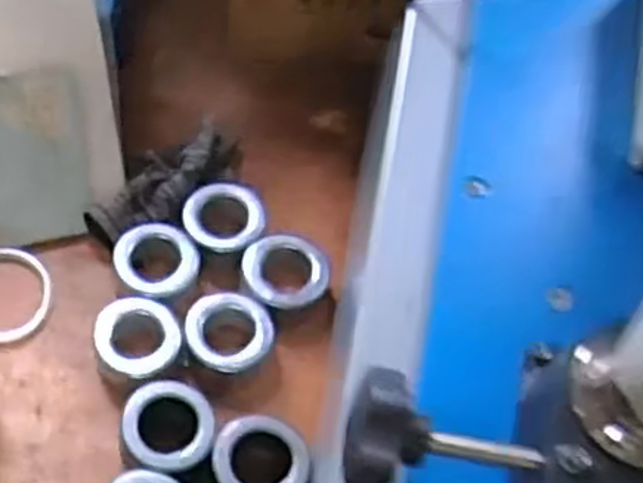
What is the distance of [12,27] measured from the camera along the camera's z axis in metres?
0.721

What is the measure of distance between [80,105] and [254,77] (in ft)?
0.641

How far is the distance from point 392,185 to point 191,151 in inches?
10.41

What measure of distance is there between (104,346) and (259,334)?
4.84 inches

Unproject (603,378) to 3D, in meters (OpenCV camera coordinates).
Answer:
(0.129, 0.066, 0.461)

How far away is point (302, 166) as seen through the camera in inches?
34.28

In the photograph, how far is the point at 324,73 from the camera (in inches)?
35.36

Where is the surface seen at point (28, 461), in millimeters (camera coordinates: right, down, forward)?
(-218, 164, 661)

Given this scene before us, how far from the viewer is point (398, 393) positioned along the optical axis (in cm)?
46.7

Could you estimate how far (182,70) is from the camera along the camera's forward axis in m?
0.927

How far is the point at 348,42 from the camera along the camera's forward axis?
34.77 inches

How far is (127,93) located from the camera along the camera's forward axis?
873 mm

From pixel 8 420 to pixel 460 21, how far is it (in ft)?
1.431

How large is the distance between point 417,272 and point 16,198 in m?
0.364

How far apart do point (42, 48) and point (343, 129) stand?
29.6 cm

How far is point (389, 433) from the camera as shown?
17.82 inches

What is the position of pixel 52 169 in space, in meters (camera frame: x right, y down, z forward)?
(-0.224, -0.061, 0.764)

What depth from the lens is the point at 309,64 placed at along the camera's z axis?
2.925 feet
